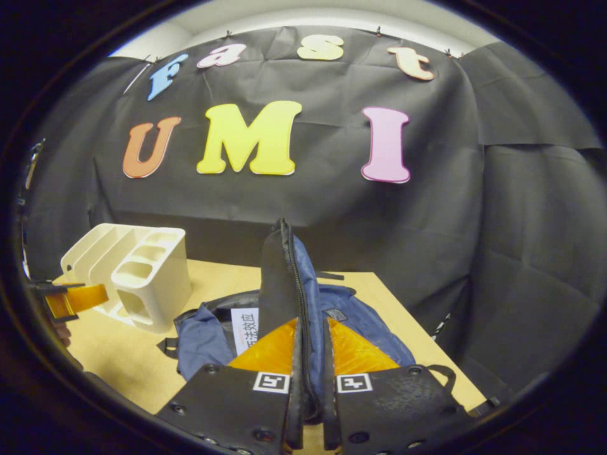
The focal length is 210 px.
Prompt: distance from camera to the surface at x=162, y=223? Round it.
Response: 67 cm

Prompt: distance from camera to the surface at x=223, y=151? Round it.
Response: 64 cm

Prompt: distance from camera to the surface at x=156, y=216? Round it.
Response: 67 cm

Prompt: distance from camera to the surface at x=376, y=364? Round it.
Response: 7 cm

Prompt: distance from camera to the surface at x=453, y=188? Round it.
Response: 59 cm

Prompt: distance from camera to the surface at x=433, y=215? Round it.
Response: 62 cm

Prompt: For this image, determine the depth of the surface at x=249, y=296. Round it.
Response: 43 cm

